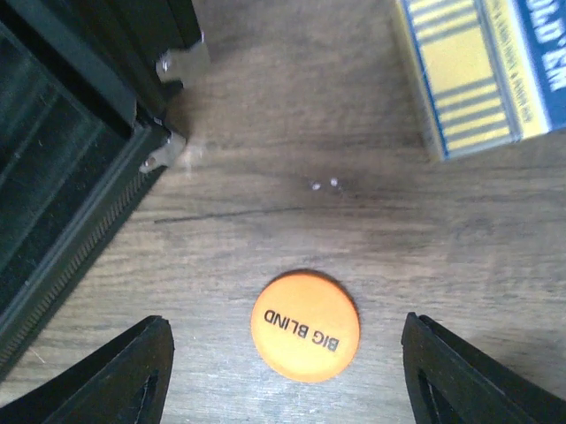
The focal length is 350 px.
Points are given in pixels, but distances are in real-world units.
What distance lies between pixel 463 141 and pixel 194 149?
0.377ft

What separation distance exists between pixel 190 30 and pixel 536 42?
115mm

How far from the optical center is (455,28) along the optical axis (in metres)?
0.118

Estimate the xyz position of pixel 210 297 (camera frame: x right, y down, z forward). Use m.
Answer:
(-0.034, 0.041, 0.166)

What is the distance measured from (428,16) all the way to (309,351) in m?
0.139

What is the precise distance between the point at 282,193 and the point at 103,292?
11.0 cm

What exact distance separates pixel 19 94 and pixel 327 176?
0.157 meters

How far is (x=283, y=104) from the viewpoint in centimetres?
15.4

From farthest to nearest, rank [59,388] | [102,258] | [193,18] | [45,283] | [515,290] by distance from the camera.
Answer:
[102,258] > [45,283] > [515,290] > [193,18] > [59,388]

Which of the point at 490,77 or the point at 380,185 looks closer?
the point at 490,77

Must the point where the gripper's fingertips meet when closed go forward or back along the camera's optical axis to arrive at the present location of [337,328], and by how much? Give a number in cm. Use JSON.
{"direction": "forward", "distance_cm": 5.3}

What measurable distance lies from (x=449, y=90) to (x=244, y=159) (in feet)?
0.287

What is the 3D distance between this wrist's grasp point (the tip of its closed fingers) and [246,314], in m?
0.071

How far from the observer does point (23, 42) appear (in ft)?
0.449

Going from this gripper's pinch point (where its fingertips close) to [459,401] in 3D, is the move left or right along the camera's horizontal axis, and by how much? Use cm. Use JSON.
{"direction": "right", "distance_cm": 3.3}

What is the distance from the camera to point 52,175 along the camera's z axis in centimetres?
17.5

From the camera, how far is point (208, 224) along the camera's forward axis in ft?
0.541

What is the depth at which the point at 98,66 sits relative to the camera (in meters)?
0.130

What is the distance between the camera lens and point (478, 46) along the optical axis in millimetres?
117

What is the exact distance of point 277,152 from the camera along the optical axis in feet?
0.510

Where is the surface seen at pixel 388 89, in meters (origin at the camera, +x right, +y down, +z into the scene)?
(0.045, -0.051, 0.143)

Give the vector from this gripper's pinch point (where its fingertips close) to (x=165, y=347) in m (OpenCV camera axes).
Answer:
(-0.032, 0.001, -0.004)

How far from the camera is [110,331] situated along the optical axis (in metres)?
0.180

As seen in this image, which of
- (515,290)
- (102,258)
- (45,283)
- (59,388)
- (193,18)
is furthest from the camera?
(102,258)

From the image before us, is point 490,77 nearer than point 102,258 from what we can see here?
Yes

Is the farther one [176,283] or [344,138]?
[176,283]

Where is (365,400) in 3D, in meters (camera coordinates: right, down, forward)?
(0.037, 0.083, 0.150)
